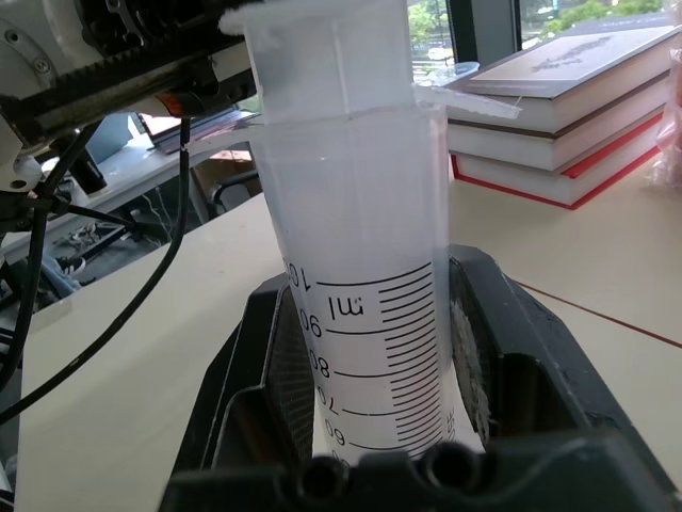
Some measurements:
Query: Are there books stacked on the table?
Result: Yes, there are.
Query: Less than 16 centimeters between the lens and the surface at (669,137)? (Y/N)
Result: N
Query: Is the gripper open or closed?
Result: The gripper is closed around the container with the printed scale.
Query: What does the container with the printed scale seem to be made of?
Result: Translucent plastic
Query: i need the depth for the spot @ (357,213)
(in centimetres) Number only.
Result: 6.8
Query: Give me the depth of the surface at (297,289). (in centimetres) Number only.
Result: 7.7
